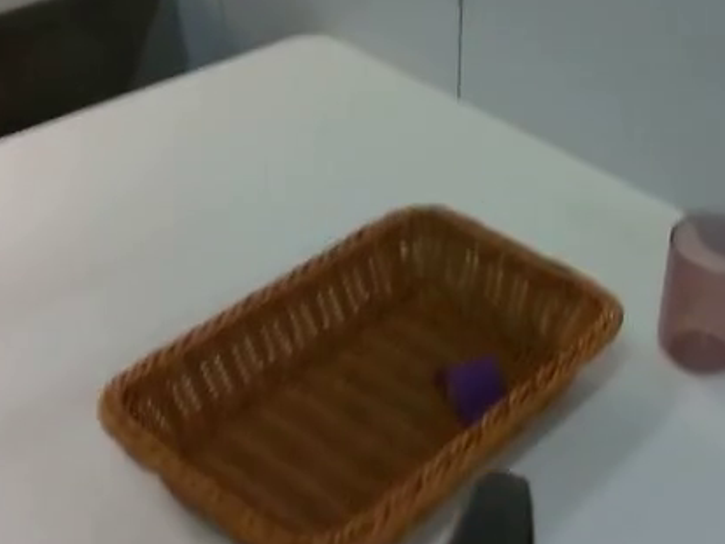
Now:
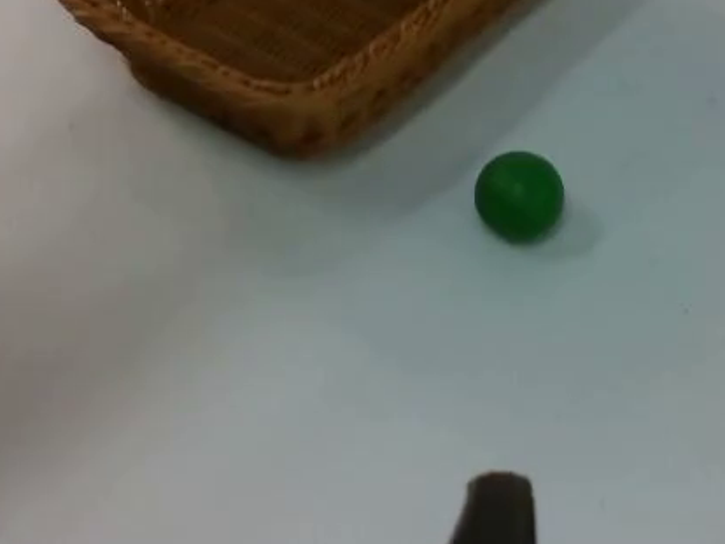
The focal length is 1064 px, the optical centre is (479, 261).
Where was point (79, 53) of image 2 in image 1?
[114, 454]
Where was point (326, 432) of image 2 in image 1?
out of view
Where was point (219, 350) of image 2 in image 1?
out of view
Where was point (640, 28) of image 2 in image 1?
[653, 458]
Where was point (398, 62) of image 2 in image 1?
[418, 505]
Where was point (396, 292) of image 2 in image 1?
out of view
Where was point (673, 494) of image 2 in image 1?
out of view
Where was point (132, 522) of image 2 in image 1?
out of view
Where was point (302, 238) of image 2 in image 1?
out of view
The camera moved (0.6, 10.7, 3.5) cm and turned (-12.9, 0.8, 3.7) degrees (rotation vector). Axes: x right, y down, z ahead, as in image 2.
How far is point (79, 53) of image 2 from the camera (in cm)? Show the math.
In image 1: (114, 454)
Lens distortion: small
With the camera's turn undone = (114, 454) rotated by (12.9, -0.8, -3.7) degrees = (109, 236)
Shift in y = 236 − 53 = 183 px
Pixels from centre = 236 − 261 = -25 px
Depth = (focal length × move down − pixels from centre × move ahead) ÷ shift = (1064 × 10.7 − (-25) × 3.5) ÷ 183 = (11384.8 − (-87.5)) ÷ 183 = 11472.3 ÷ 183 = 62.7 cm
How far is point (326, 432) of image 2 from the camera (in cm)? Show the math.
In image 1: out of view, so can't triangulate
Depth by eye ≈ 46.4 cm
